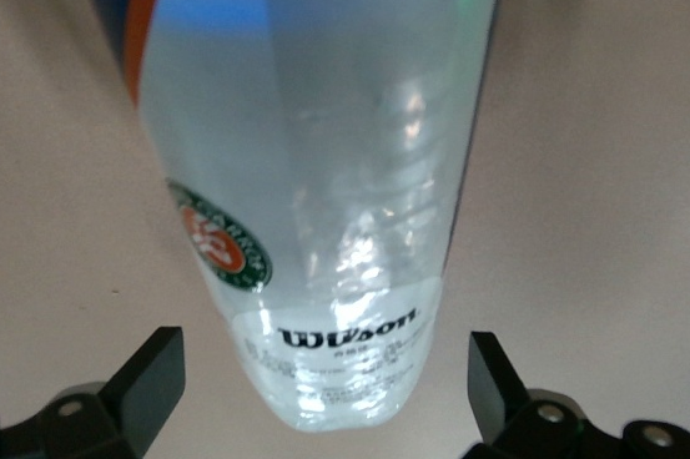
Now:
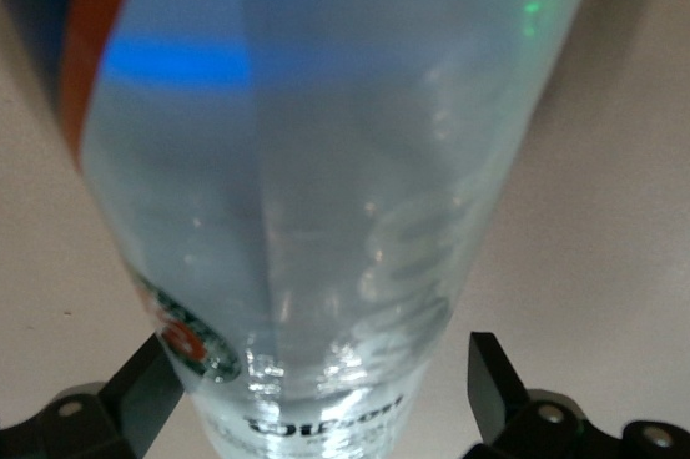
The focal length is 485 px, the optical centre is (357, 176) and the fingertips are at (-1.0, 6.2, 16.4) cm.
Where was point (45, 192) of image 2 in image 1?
[93, 172]
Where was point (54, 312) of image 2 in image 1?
[103, 291]
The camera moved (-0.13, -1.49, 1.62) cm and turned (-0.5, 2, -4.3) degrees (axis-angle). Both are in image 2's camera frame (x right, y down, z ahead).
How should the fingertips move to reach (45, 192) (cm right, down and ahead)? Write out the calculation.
Match in image 1: (93, 172)
Lens distortion: small
Corrected for the turn = (93, 172) rotated by (0.5, -2, 4.3) degrees = (72, 147)
Shift in y = 147 − 192 = -45 px
Pixels from centre = 147 − 176 = -29 px
Depth = (focal length × move down − pixels from centre × move ahead) / shift = (485 × (-1.49) − (-29) × 1.62) / (-45) = (-722.65 − (-46.98)) / (-45) = -675.67 / (-45) = 15.0 cm
Right of the camera = (x − centre x) × depth / focal length = (45 − 357) × 15.0 / 485 = -9.6 cm
Down from the camera = (y − centre y) × depth / focal length = (192 − 176) × 15.0 / 485 = 0.5 cm
From the fingertips = (right, down, depth) − fingertips = (-9.6, 0.5, 15.0) − (-1.0, 6.2, 16.4) = (-8.6, -5.7, -1.4) cm
Between the fingers? no
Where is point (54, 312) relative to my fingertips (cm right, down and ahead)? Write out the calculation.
Match in image 1: (103, 291)
Lens distortion: small
Corrected for the turn = (103, 291) rotated by (0.5, -2, 4.3) degrees = (74, 268)
Shift in y = 268 − 312 = -44 px
Pixels from centre = 268 − 176 = 92 px
Depth = (focal length × move down − pixels from centre × move ahead) / shift = (485 × (-1.49) − 92 × 1.62) / (-44) = (-722.65 − 149.04) / (-44) = -871.69 / (-44) = 19.8 cm
Right of the camera = (x − centre x) × depth / focal length = (54 − 357) × 19.8 / 485 = -12.4 cm
Down from the camera = (y − centre y) × depth / focal length = (312 − 176) × 19.8 / 485 = 5.6 cm
From the fingertips = (right, down, depth) − fingertips = (-12.4, 5.6, 19.8) − (-1.0, 6.2, 16.4) = (-11.4, -0.6, 3.4) cm
Between the fingers? no
